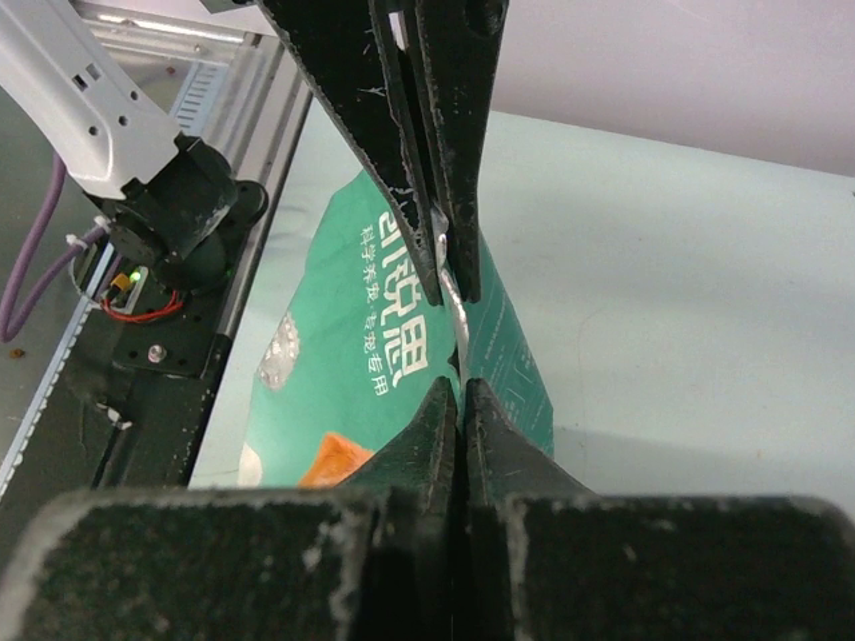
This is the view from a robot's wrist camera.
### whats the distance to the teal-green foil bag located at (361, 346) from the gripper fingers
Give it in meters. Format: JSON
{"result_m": 0.065}

